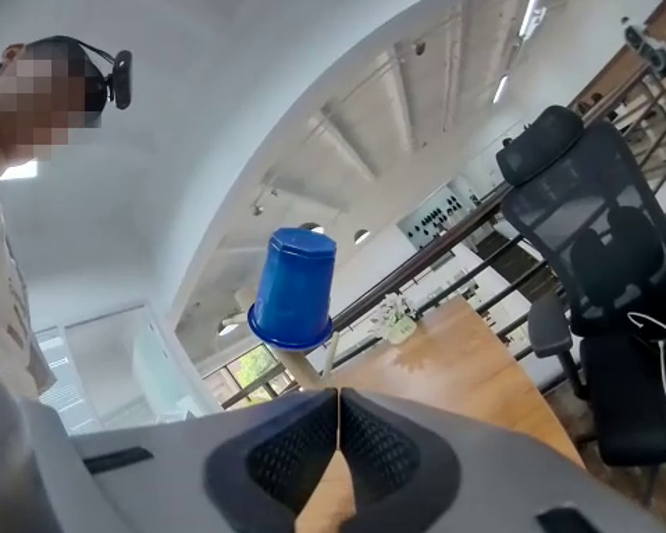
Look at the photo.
Q: Is the separation between the spot at pixel (264, 379) and the camera under 2.4 feet?
A: no
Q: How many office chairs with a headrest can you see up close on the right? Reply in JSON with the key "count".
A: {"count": 1}
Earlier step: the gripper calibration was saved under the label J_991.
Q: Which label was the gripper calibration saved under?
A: It was saved under the label J_991.
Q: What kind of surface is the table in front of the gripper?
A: A light brown wooden tabletop
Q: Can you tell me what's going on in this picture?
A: A gripper points toward a blue cup held upside down on a stand over a wooden table, with a person wearing a head-mounted device on the left and a black mesh chair on the right.
